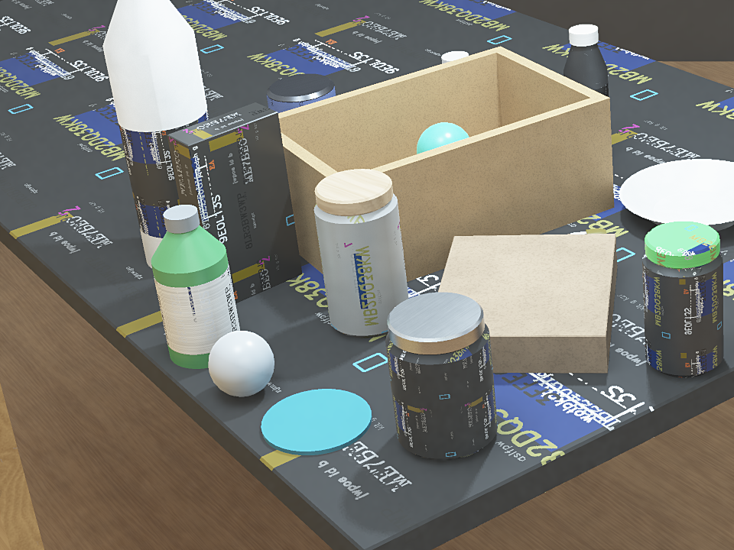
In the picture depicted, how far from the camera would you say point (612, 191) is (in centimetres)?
157.4

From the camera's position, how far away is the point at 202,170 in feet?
4.663

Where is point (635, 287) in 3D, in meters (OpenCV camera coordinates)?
(0.248, 0.012, 1.435)

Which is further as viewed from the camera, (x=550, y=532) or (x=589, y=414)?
(x=550, y=532)

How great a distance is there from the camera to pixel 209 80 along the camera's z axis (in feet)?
6.687

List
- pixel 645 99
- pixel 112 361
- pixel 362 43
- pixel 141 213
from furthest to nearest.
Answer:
pixel 112 361 > pixel 362 43 > pixel 645 99 > pixel 141 213

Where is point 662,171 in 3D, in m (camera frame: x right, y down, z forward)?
(0.303, -0.106, 1.599)

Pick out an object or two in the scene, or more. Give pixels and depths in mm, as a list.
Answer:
- jar (360, 250): 1360 mm
- bottle (193, 288): 1356 mm

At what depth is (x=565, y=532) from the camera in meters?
2.231

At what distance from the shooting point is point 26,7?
2414mm

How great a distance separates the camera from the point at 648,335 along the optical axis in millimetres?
1293

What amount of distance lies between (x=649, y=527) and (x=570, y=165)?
852 mm

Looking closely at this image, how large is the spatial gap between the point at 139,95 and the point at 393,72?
0.578 metres

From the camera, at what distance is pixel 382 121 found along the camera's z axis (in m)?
1.636

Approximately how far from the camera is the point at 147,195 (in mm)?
1528

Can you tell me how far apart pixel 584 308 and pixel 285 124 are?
40.6cm

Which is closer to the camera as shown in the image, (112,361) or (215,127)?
(215,127)

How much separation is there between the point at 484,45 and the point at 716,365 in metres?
0.848
